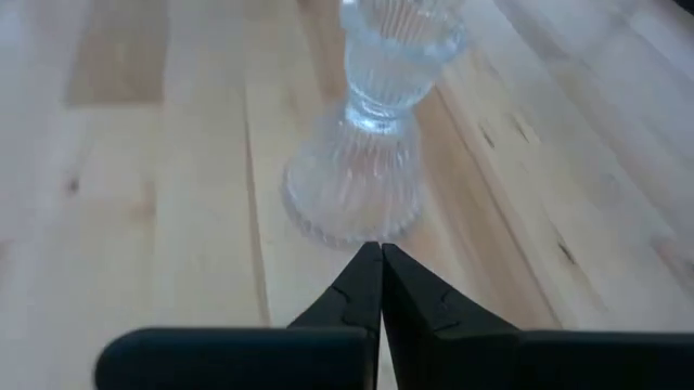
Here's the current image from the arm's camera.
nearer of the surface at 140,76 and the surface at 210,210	The surface at 210,210.
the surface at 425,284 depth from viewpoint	7.6 cm.
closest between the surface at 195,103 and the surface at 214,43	The surface at 195,103.
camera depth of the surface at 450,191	18.4 cm.
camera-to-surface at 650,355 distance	3.6 cm.
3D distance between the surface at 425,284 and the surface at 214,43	20.9 cm.
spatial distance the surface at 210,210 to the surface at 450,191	11.8 cm.
